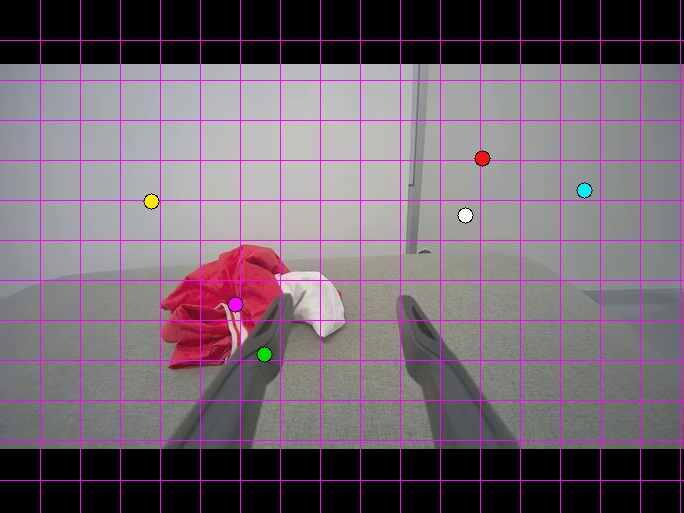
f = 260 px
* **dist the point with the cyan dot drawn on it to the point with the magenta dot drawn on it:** 87.0 cm
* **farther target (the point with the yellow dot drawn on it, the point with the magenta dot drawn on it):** the point with the yellow dot drawn on it
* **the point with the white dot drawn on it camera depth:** 70.6 cm
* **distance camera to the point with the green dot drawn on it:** 8.0 cm
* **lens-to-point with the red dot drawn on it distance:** 64.3 cm
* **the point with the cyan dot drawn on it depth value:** 66.6 cm
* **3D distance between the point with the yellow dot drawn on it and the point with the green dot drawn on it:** 78.4 cm
